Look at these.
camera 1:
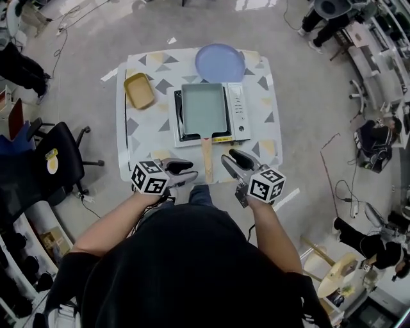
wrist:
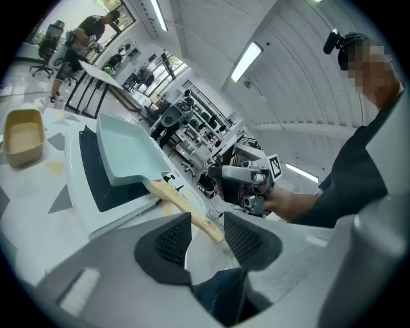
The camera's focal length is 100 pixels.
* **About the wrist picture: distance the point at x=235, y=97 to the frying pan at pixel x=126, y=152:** 12.3 feet
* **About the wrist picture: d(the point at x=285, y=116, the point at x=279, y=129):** 1.5 feet
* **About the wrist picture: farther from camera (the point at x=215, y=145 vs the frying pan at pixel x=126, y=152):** the point at x=215, y=145
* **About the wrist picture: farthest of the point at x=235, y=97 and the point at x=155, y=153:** the point at x=235, y=97
